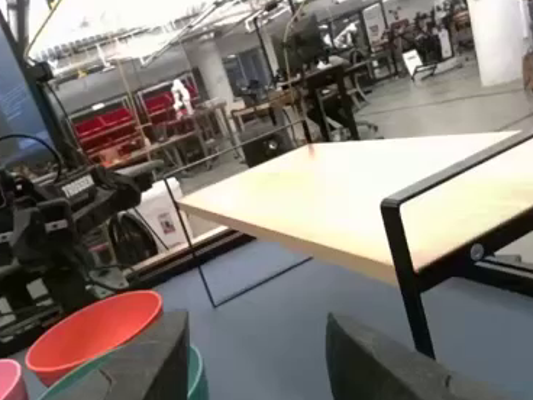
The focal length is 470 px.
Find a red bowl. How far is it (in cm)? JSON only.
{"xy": [99, 328], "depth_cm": 58.2}
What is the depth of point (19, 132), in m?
1.111
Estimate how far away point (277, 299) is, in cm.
58.3
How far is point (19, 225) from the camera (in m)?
0.590
